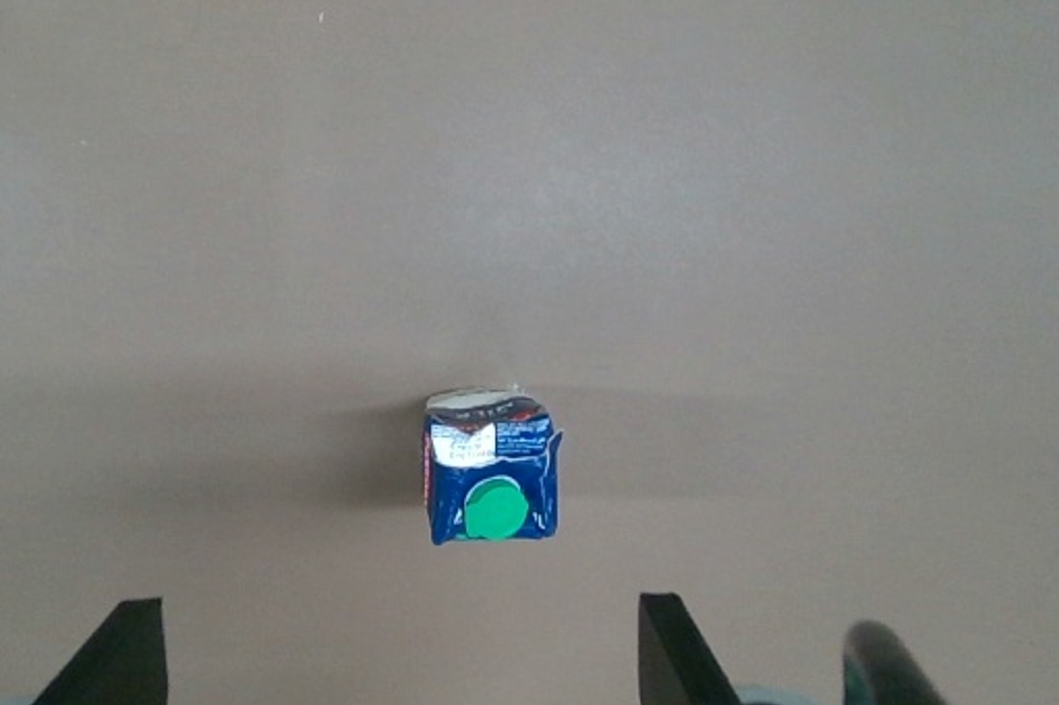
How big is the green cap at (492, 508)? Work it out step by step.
Real size: about 3.3 cm
Edges: (465, 508), (527, 508)
Size in the image = 527 - 465 = 62 px
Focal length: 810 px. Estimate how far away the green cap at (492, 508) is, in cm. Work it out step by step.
Distance from the camera = focal length * real size / size in the image = 810 * 3.3 / 62 = 43.1 cm
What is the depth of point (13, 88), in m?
0.607
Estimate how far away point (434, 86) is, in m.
0.606
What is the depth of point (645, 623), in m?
0.150
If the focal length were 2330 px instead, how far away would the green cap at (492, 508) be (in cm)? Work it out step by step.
Distance from the camera = focal length * real size / size in the image = 2330 * 3.3 / 62 = 124.0 cm
